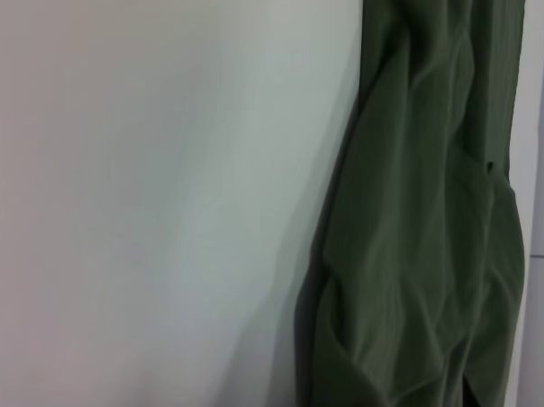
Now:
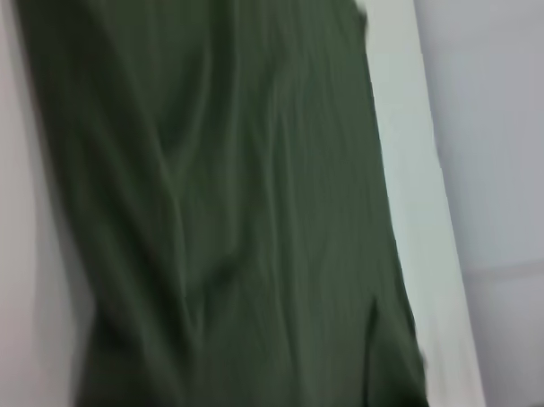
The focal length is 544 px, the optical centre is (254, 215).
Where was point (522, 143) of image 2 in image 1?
out of view
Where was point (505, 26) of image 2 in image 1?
out of view
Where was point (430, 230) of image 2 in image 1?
[523, 182]
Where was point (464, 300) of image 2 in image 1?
[527, 267]
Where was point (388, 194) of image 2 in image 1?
[512, 119]
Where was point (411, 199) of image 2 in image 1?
[520, 142]
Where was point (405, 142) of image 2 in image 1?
[527, 87]
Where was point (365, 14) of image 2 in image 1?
out of view
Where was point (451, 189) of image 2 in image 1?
[541, 161]
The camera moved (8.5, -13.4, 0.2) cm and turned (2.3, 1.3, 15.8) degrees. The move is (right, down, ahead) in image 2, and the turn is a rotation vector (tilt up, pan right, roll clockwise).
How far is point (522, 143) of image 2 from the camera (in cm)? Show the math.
Same point in image 1: out of view, so can't triangulate
Depth by eye ≈ 88.8 cm
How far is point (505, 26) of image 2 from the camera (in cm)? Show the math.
Same point in image 1: out of view, so can't triangulate
Depth by eye ≈ 92.9 cm
